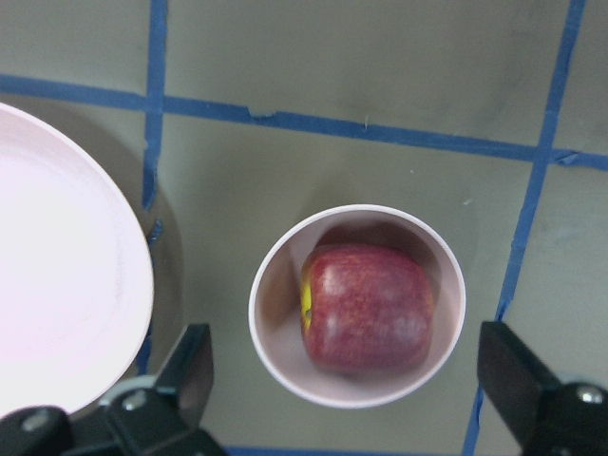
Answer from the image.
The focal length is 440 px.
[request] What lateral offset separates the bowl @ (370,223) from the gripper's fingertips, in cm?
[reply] Estimate: 2.1 cm right.
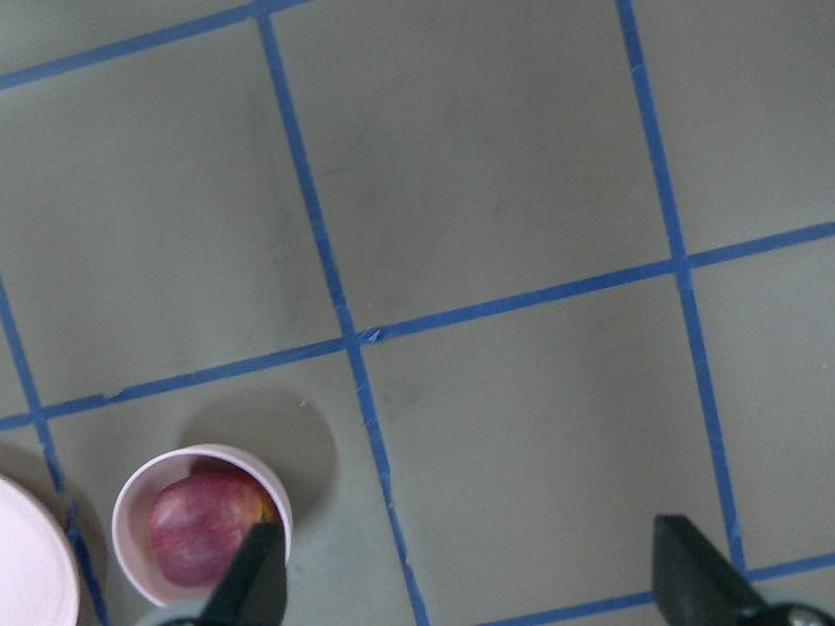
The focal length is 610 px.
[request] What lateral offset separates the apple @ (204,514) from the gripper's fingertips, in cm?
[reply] Estimate: 15.1 cm left.
